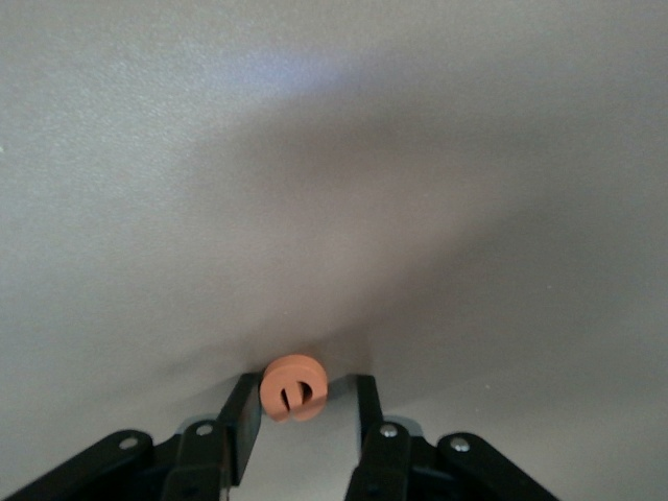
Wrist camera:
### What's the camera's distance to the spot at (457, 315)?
The camera is 0.151m from the spot at (457, 315).

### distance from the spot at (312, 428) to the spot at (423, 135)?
~0.121m

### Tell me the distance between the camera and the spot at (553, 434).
Roughly 0.169m.

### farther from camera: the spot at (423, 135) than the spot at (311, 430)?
nope

